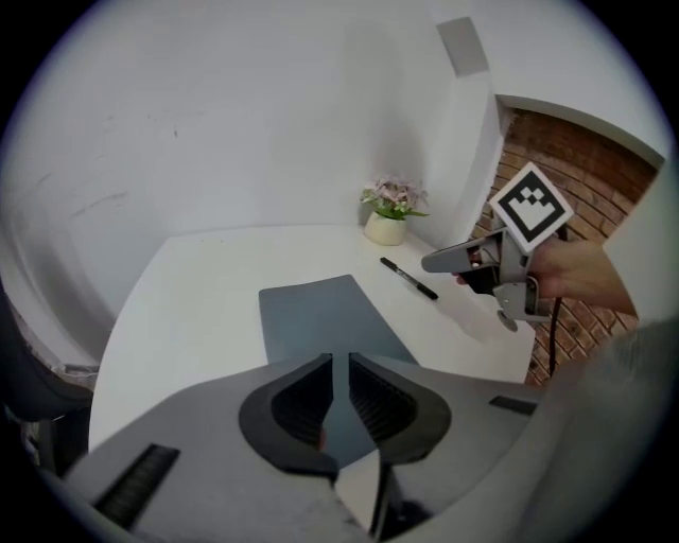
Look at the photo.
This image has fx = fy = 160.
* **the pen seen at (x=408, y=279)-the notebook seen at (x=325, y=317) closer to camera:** The notebook.
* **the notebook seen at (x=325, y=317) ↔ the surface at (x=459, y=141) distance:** 784 mm.
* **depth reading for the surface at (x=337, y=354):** 171 mm.
